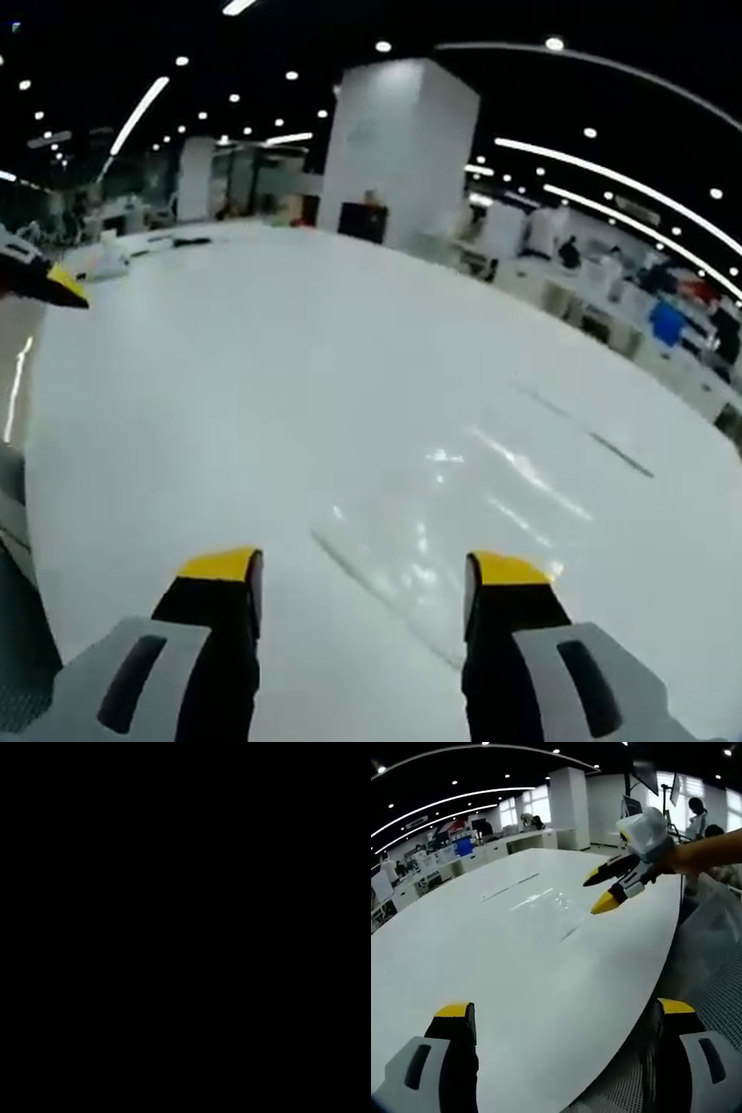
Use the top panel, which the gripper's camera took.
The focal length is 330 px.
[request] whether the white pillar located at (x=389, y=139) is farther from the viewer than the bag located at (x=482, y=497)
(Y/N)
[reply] Y
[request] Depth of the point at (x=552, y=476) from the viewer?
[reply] 292 mm
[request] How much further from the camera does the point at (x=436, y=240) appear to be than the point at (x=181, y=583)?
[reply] 2626 mm
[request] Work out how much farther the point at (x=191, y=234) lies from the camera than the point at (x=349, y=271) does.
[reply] 282 mm
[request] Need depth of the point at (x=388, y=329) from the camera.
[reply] 533 mm
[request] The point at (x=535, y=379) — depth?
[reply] 487 mm
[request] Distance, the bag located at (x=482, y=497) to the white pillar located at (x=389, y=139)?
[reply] 2792 mm
